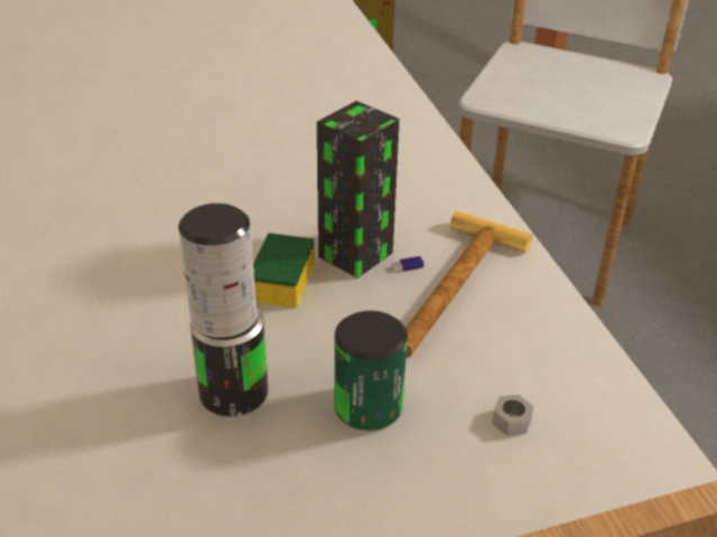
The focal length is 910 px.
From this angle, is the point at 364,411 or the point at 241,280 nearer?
the point at 241,280

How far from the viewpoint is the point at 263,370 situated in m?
0.964

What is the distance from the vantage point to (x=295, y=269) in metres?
1.113

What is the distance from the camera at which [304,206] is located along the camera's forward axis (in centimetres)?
129.1

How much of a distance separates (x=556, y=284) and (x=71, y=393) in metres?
0.596

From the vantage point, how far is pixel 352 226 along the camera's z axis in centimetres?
112.1

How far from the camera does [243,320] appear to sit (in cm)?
90.3

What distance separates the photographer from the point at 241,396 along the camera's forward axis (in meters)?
0.954

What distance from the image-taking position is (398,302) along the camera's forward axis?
1.128 m

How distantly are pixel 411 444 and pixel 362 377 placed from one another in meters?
0.098

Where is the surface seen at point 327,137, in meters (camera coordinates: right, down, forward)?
(-0.036, -0.154, 1.073)

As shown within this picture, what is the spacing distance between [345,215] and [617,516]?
66.5 cm

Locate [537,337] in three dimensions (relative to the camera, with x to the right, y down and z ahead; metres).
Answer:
(0.213, 0.082, 1.081)

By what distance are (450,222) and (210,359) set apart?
1.462 ft

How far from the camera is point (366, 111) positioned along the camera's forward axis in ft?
3.591

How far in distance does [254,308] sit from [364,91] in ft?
2.461

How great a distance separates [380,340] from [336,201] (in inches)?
10.38

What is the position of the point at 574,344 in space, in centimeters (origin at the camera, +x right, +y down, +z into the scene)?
(25.6, 9.0, 107.2)

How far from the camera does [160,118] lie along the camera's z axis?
1483 millimetres
